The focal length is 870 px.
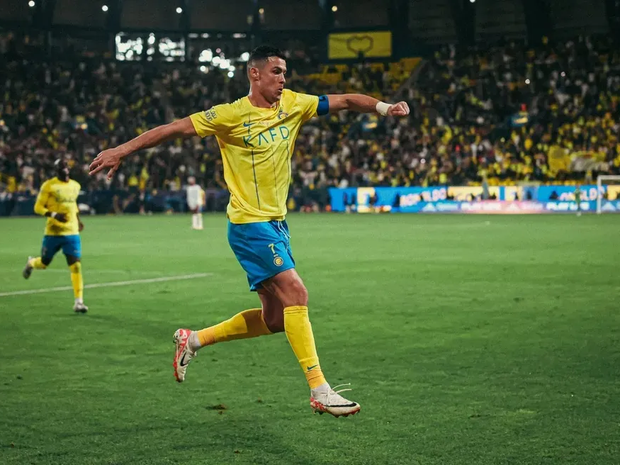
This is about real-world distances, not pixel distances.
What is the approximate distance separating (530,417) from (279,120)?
2.65 meters

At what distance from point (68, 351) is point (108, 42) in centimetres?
5107

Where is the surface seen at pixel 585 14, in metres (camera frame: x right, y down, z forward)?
(16.21, -12.81, 51.51)

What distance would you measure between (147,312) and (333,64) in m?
48.0

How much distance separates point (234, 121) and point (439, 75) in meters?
48.9

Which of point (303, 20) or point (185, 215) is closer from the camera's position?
point (185, 215)

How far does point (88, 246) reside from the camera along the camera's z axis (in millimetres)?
23130

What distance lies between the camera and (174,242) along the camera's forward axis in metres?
24.8

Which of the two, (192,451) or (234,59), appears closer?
(192,451)

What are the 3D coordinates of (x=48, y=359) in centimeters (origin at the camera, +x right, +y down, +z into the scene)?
(-241, 117, 807)

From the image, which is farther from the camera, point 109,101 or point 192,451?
point 109,101

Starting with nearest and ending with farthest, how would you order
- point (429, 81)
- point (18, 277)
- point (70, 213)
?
1. point (70, 213)
2. point (18, 277)
3. point (429, 81)

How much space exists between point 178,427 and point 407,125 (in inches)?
1884

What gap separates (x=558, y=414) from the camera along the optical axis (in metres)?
5.86

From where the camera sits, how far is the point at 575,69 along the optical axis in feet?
163

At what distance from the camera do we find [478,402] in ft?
20.5

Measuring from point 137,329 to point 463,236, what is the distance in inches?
695

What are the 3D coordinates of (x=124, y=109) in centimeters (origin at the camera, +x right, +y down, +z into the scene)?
(-1119, -741, 5267)

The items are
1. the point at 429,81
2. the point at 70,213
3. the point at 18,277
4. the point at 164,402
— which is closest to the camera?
the point at 164,402

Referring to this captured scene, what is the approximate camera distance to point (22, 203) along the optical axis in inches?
1694

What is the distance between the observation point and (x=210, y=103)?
54879 millimetres

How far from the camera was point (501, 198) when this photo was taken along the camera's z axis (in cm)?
4370

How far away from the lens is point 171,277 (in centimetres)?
1555
